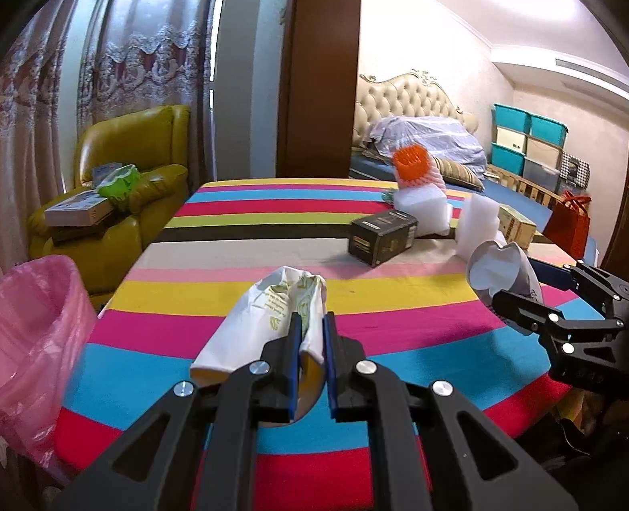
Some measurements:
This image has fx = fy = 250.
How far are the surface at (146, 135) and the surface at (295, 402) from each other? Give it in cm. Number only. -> 162.4
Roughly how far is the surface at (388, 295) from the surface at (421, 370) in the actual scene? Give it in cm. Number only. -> 8.3
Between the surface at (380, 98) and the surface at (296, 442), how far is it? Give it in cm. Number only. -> 236.7
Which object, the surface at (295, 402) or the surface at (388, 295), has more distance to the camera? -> surface at (388, 295)
